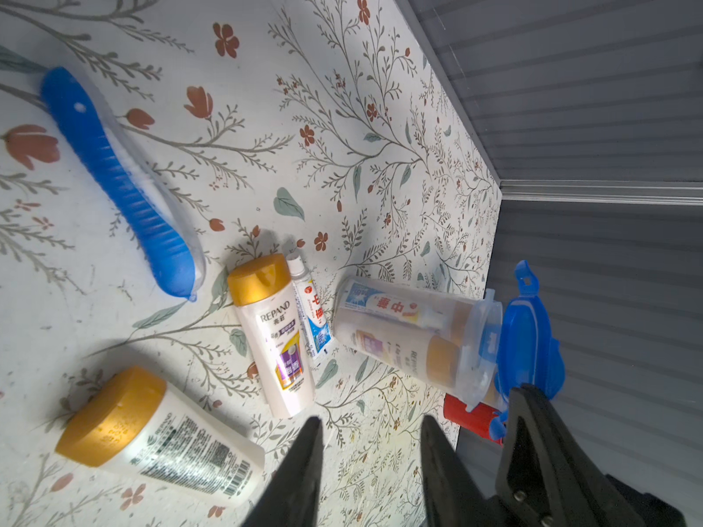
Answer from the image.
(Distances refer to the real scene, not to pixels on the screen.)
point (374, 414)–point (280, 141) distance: 0.32 metres
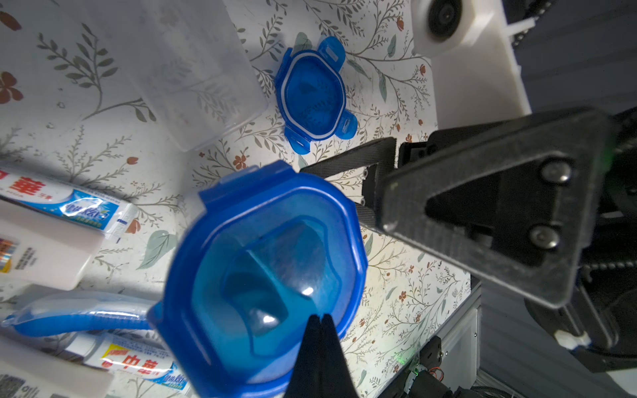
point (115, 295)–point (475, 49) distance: 0.27 metres
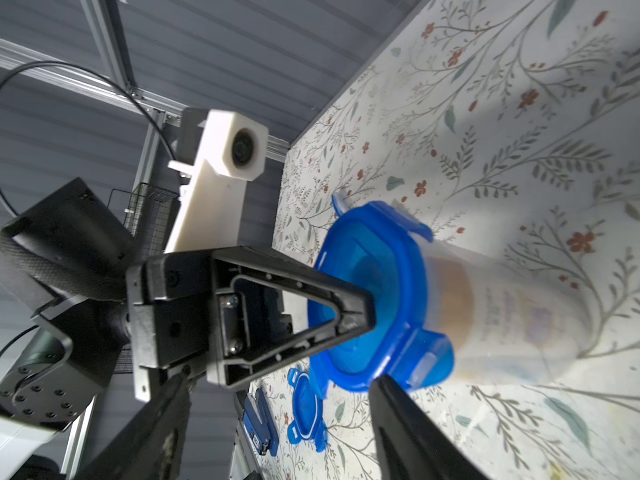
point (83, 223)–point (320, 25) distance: 0.48 metres
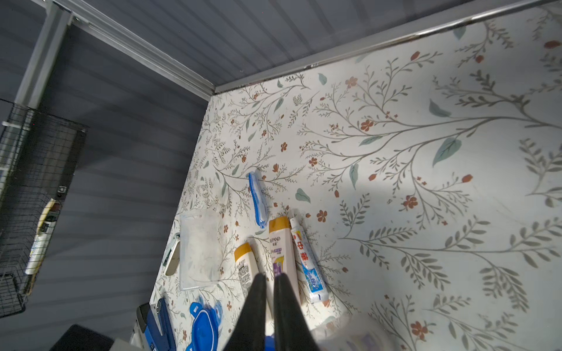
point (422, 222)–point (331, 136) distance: 0.16 metres
